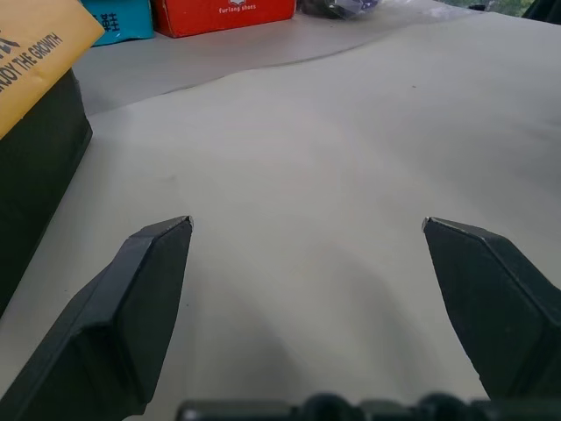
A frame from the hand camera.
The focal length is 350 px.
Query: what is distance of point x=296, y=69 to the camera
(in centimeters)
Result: 30.2 cm
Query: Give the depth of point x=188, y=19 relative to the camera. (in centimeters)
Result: 37.1 cm
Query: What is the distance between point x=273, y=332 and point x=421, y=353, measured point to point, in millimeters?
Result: 45 mm
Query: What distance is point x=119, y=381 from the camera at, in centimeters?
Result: 6.5 cm
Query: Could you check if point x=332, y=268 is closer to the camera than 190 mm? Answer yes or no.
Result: yes
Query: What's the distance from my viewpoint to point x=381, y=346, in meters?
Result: 0.107 m
